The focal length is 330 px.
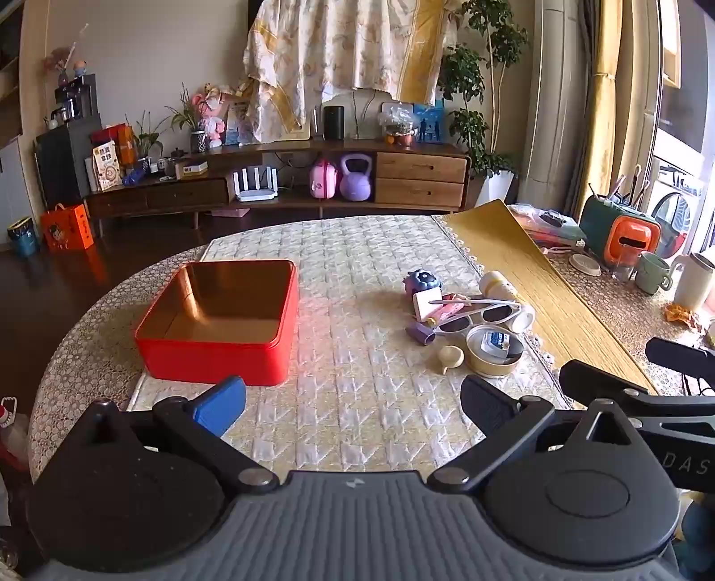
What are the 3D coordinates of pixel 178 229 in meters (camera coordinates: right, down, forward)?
(-1.133, -0.445, 1.923)

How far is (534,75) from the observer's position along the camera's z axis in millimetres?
1390

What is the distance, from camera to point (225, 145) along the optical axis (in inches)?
72.59

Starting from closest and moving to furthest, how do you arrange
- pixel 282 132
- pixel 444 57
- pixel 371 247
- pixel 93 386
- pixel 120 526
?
1. pixel 120 526
2. pixel 93 386
3. pixel 371 247
4. pixel 444 57
5. pixel 282 132

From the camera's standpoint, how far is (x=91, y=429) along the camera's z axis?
0.212 ft

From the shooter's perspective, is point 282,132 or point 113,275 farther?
point 282,132

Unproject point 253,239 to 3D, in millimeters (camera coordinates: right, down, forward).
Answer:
(-210, -123, 673)

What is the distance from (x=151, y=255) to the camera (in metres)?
1.658

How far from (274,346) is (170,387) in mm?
150

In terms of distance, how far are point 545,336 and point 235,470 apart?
0.487 m

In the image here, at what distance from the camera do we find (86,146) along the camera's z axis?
1596mm

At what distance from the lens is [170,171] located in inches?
67.75

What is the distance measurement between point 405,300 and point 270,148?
1532 millimetres

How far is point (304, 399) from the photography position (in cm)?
35.2

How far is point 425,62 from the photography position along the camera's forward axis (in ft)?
5.032

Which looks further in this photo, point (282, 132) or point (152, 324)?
point (282, 132)

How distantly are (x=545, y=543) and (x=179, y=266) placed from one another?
27.06 inches

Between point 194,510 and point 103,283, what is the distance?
1.933 m

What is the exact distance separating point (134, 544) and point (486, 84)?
209.9cm

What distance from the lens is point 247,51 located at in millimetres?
1432

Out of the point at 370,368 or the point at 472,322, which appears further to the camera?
the point at 472,322

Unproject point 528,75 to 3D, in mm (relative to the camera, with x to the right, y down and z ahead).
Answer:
(1030, -1314, 1453)

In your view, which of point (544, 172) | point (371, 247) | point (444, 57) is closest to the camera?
point (371, 247)
